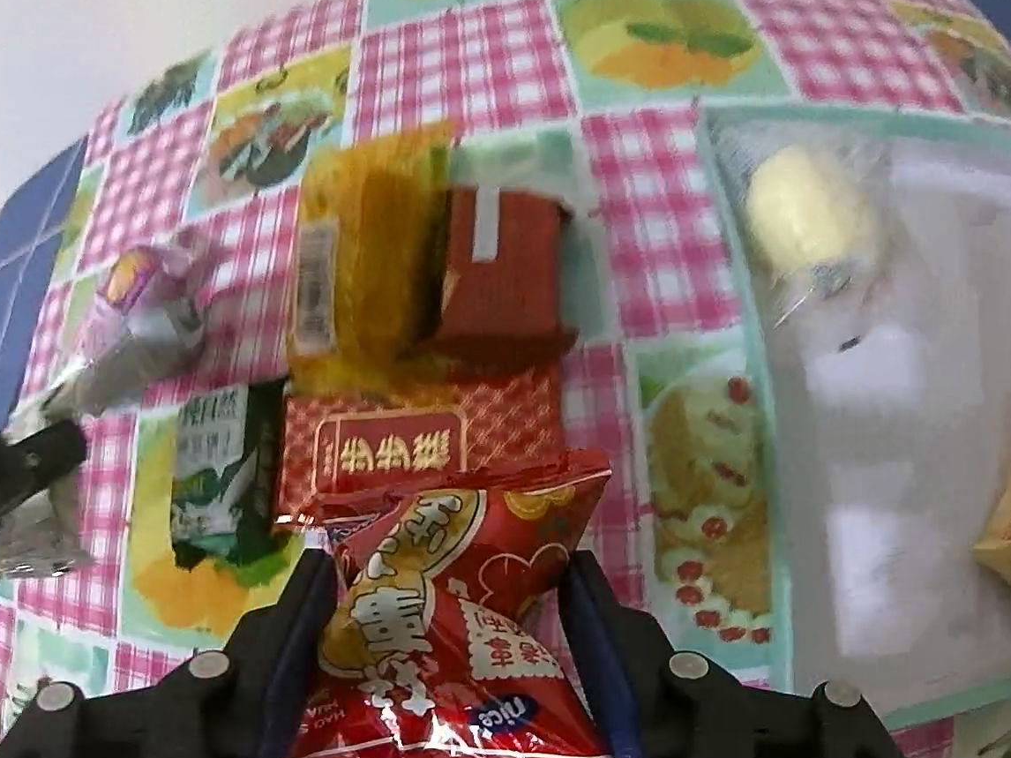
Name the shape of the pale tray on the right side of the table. Rectangular with rounded corners
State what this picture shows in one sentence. A black gripper holds a red snack bag over a table with several other wrapped packets and a tray.
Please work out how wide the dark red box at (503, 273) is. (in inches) 1.6
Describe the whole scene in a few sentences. Several packets in red, yellow, green and silvery wrapping lie on a tablecloth with pink checks and printed food pictures. A pale tray with a green rim sits on the right, holding a pale yellow item in clear wrapping. In the foreground, black gripper fingers are around a shiny red snack bag with Chinese writing.
